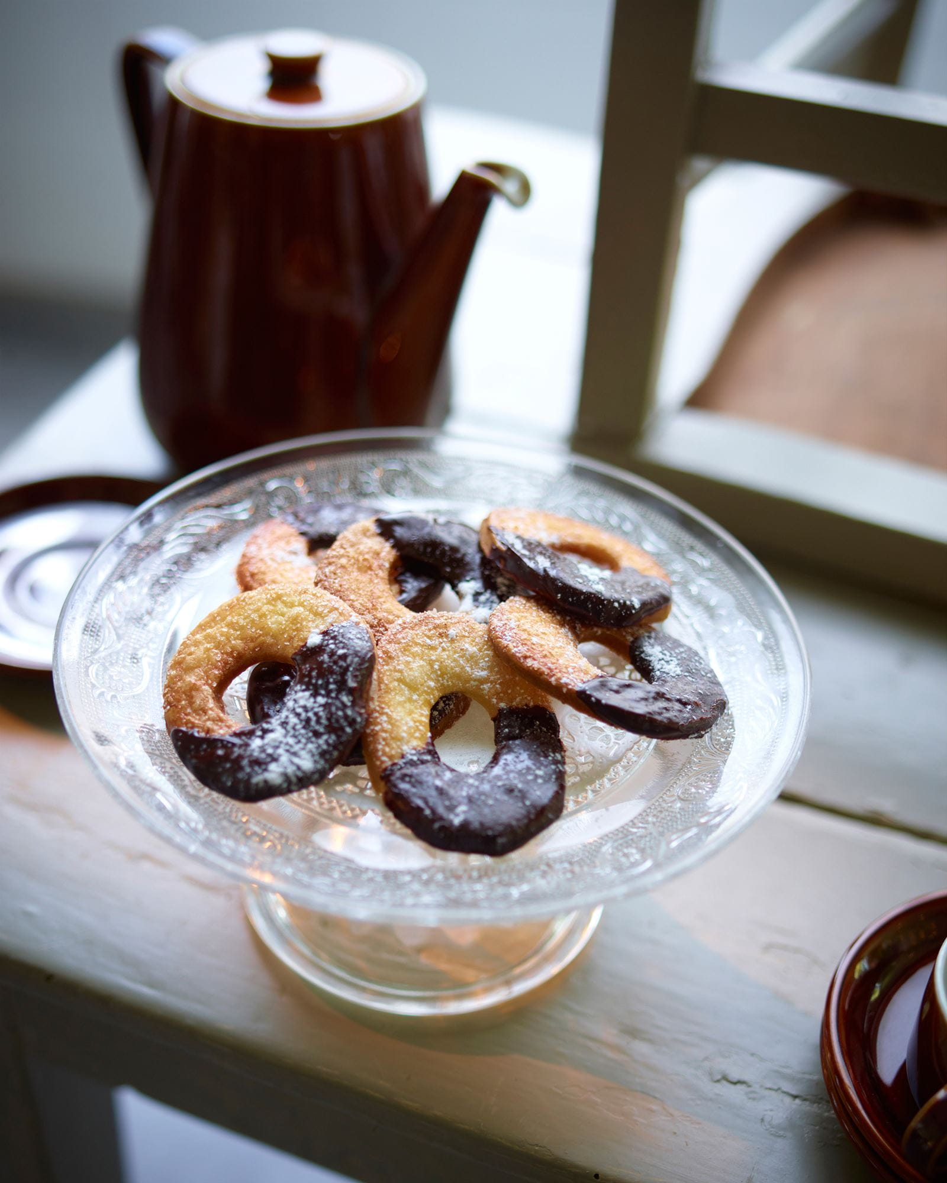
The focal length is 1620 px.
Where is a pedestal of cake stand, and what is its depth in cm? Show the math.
Pixel: (418, 957)
Opposite edges: (261, 939), (567, 964)
Span in the image = sqrt((567 - 261)^2 + (964 - 939)^2) = 307 px
True span ≈ 9.9 cm
Depth = focal length * true span / span in the image = 1620 * 9.9 / 307 = 52.2 cm
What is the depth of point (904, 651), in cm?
64.9
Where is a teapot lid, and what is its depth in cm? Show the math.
Pixel: (295, 80)
Opposite edges: (164, 76), (425, 83)
Span in the image = sqrt((425 - 164)^2 + (83 - 76)^2) = 261 px
True span ≈ 9.6 cm
Depth = focal length * true span / span in the image = 1620 * 9.6 / 261 = 59.6 cm
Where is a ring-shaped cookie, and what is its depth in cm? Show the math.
Pixel: (418, 762)
Opposite edges: (403, 622), (512, 849)
Span in the image = sqrt((512 - 403)^2 + (849 - 622)^2) = 252 px
True span ≈ 7.2 cm
Depth = focal length * true span / span in the image = 1620 * 7.2 / 252 = 46.3 cm
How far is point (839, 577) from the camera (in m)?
0.682
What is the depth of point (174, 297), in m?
0.621
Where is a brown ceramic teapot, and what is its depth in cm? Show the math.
Pixel: (292, 239)
Opposite edges: (278, 33), (303, 434)
Span in the image = sqrt((303 - 278)^2 + (434 - 33)^2) = 402 px
True span ≈ 15.1 cm
Depth = focal length * true span / span in the image = 1620 * 15.1 / 402 = 60.9 cm
